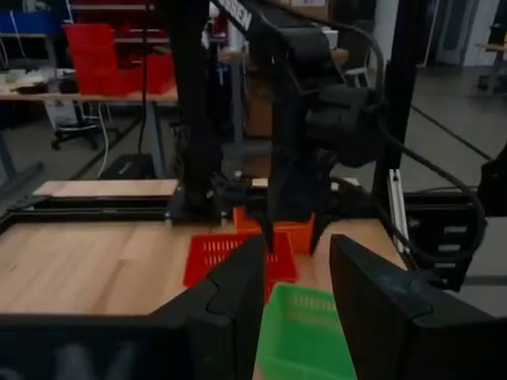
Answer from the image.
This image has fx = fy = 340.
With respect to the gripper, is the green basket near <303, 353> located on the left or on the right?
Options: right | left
right
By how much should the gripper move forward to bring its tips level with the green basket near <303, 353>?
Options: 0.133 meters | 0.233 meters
0.233 meters
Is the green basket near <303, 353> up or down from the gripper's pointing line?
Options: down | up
down
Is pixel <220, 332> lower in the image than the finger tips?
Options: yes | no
yes
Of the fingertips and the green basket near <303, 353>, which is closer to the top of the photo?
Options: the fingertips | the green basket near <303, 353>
the fingertips
